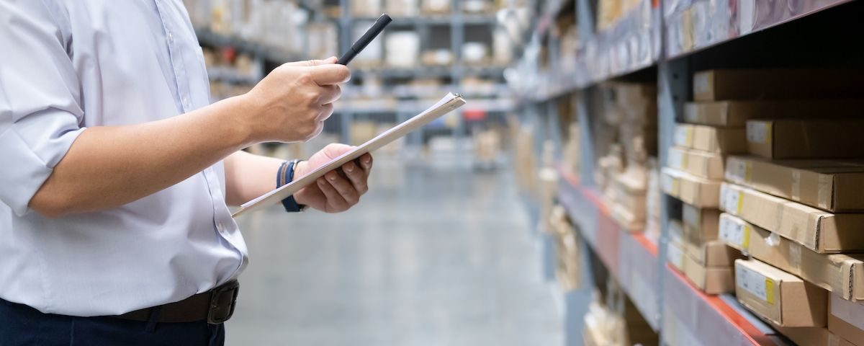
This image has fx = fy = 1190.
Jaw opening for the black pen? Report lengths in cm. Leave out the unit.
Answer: 1
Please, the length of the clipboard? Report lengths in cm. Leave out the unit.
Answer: 29
